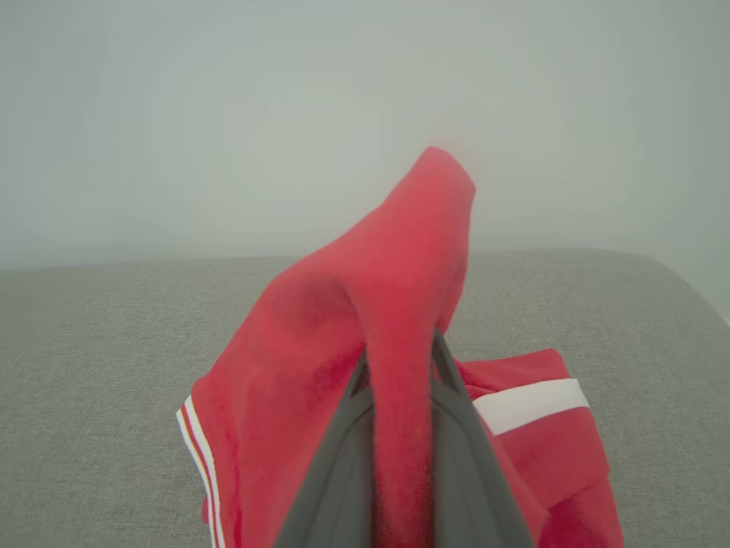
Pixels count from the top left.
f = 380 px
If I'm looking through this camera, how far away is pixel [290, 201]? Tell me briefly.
Close to 52.3 centimetres.
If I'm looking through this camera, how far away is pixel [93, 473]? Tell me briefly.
Close to 23.1 centimetres.
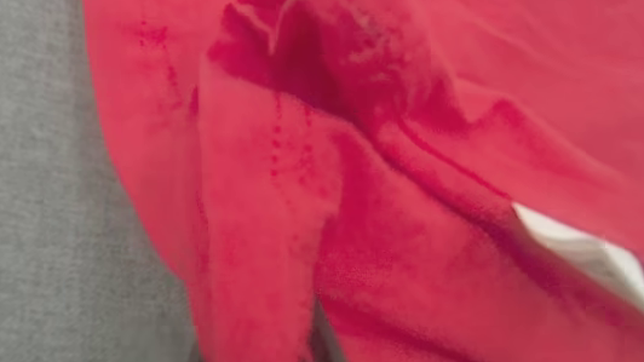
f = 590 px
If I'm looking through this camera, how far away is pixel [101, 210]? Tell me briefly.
Close to 11.6 centimetres.
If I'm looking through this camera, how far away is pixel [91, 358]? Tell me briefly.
Close to 10.3 centimetres.
